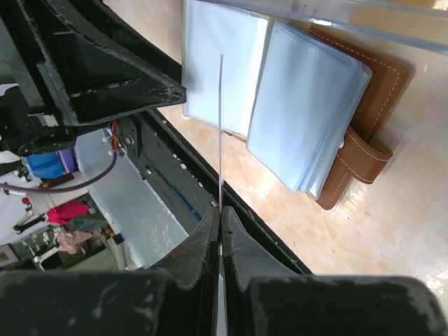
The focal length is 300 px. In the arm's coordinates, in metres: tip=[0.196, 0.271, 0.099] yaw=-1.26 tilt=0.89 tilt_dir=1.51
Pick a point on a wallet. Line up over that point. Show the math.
Wallet: at (364, 154)
Where the gripper would land: (313, 159)
Error right in the picture ~ 0.031 m
Error up in the picture ~ 0.017 m
Picture right, in the arm's axes = (cos(yaw), sin(yaw)) = (cos(-1.26), sin(-1.26)) = (0.306, -0.952)
Picture up, in the arm's axes = (-sin(yaw), cos(yaw)) = (0.952, 0.306)
Move = error right * picture right + error up * picture up = 0.031 * (0.306, -0.952) + 0.017 * (0.952, 0.306) = (0.026, -0.024) m
New position = tip + move = (0.196, 0.271) + (0.026, -0.024) = (0.222, 0.247) m
Length of the move = sqrt(0.026**2 + (-0.024)**2) = 0.035 m
Lined up already (within 0.02 m)? 0.035 >= 0.02, so no
